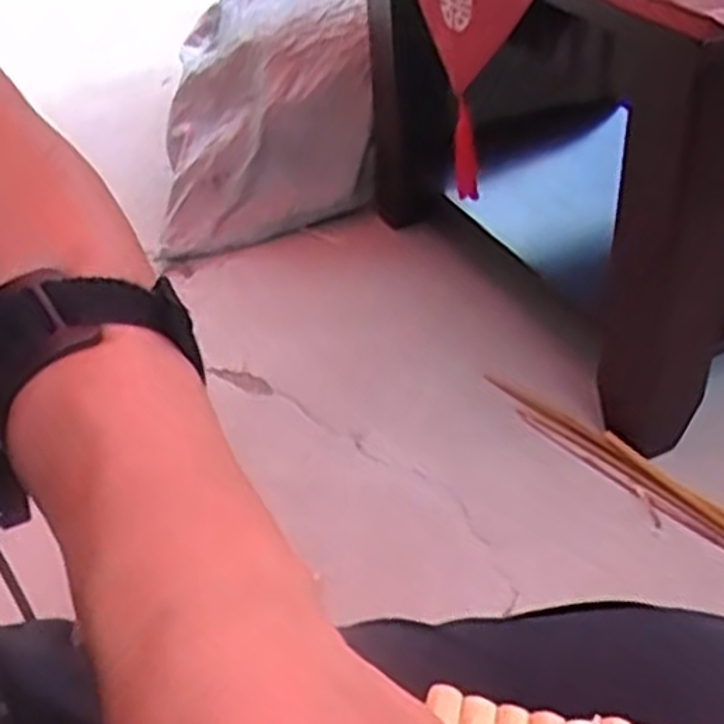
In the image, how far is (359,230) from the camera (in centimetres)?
146.6

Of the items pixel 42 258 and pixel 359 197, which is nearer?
pixel 42 258

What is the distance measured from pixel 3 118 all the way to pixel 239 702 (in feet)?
0.696

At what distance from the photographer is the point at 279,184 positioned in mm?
1471

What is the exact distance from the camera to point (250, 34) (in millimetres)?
1491

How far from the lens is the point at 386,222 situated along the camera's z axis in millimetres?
1488

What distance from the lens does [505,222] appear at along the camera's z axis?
122.5 centimetres

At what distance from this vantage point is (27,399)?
0.251 m

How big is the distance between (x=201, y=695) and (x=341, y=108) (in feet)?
4.135

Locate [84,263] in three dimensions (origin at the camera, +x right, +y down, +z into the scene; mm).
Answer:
(-82, -29, 285)

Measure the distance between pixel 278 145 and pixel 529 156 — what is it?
0.430 meters

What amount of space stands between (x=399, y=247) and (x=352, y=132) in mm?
183

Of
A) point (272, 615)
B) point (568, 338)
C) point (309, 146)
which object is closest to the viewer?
point (272, 615)

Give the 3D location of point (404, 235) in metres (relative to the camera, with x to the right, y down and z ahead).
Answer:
(0.065, -0.193, 1.461)

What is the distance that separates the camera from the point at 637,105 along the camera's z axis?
0.855 meters

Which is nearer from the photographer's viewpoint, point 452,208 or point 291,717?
point 291,717

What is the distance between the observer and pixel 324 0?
148.8cm

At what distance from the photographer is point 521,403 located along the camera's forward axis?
45.21 inches

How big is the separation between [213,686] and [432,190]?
3.949 feet

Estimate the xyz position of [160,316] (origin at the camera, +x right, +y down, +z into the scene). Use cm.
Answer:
(-5.7, -1.3, 27.2)

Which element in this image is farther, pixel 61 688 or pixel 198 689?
pixel 61 688

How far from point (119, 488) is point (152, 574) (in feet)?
0.085

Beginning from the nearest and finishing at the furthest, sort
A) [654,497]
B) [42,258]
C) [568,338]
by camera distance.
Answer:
1. [42,258]
2. [654,497]
3. [568,338]
